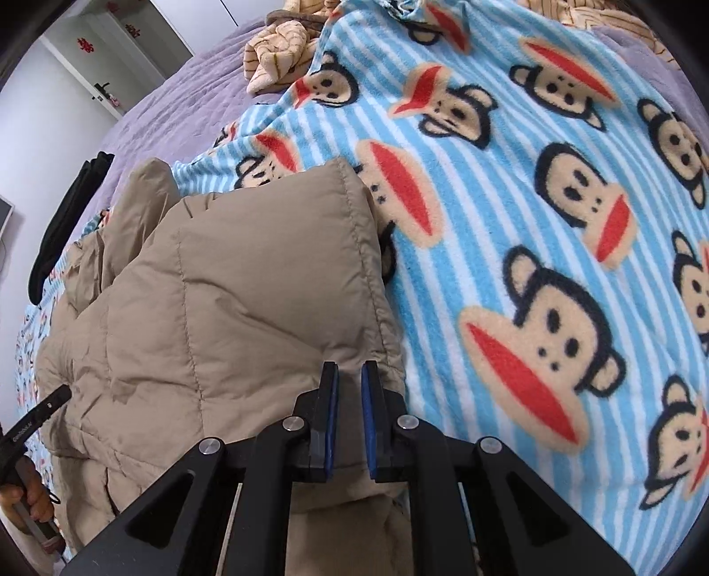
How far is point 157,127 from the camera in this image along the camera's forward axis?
1.317 ft

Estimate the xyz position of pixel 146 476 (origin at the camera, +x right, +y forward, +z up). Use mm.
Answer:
(-116, 101, -100)

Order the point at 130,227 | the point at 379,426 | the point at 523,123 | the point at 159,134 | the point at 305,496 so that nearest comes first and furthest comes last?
the point at 379,426
the point at 305,496
the point at 523,123
the point at 130,227
the point at 159,134

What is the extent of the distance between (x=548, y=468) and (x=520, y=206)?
0.404 ft

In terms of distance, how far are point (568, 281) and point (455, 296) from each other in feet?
0.191

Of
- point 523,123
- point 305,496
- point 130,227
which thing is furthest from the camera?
point 130,227

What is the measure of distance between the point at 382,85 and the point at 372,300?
17.9 centimetres

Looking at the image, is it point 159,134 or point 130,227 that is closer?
point 130,227

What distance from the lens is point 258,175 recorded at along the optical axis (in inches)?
8.02

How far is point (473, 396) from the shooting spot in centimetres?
10.1

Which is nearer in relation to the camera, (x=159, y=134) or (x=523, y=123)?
(x=523, y=123)

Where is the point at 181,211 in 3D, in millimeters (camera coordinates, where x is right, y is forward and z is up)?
(-135, 184, 75)

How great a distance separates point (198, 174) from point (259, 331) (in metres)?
0.237

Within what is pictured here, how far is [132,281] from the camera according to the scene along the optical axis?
0.139 meters

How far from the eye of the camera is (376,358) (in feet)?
0.382

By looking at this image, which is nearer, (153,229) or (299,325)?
(299,325)

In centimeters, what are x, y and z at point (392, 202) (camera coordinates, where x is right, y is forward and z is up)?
(2.4, 13.6, 5.3)

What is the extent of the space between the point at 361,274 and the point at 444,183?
2.64 inches

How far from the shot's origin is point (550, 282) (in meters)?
0.098

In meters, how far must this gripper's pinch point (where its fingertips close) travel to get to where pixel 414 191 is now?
0.100

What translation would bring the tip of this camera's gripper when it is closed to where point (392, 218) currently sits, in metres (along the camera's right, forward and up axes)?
(0.023, 0.006, 0.080)

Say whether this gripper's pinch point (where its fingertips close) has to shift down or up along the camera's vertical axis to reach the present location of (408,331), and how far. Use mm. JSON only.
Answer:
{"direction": "up", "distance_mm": 23}

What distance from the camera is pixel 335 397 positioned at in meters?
0.092

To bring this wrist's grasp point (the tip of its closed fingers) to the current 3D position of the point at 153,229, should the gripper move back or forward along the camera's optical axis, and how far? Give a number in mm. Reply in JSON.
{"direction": "forward", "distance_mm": 60}

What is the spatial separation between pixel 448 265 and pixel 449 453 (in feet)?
0.266

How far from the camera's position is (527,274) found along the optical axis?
0.101m

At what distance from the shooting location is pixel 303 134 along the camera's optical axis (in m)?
0.173
